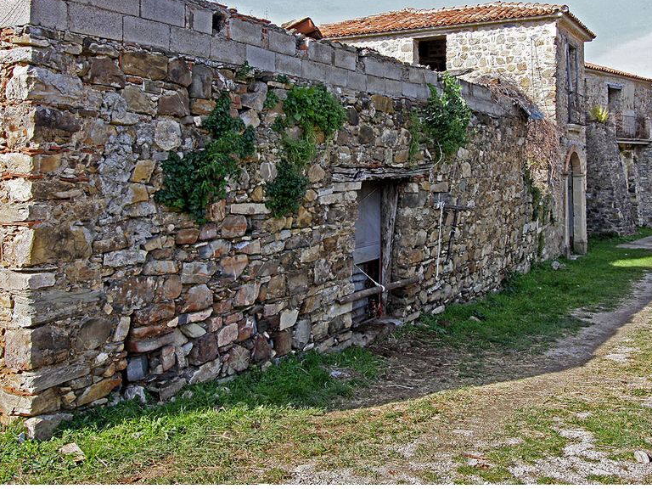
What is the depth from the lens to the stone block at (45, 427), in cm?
433.2
